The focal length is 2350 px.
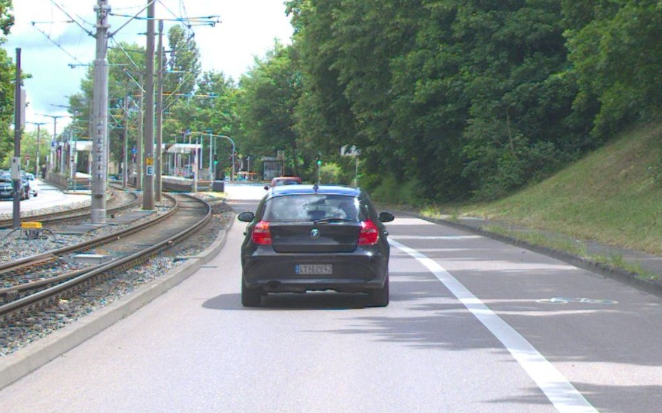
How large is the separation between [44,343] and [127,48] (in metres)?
47.4

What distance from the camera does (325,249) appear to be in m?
26.0

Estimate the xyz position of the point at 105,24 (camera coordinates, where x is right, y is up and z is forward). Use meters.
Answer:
(-6.47, 5.19, 67.70)

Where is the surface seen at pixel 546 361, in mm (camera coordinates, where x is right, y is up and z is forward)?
(1793, -1278, 19491)

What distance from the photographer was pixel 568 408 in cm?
1553

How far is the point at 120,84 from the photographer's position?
67.3 meters

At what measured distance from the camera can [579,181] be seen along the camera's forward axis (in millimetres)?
77412

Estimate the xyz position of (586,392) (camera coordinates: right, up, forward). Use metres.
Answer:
(1.81, -1.32, 16.65)

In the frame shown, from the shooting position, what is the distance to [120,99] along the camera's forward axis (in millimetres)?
67335

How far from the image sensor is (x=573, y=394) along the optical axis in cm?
1643

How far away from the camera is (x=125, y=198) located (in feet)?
221

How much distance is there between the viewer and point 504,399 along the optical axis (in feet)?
52.9

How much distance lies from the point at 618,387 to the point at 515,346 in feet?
12.3

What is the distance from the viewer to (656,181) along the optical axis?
6394 centimetres
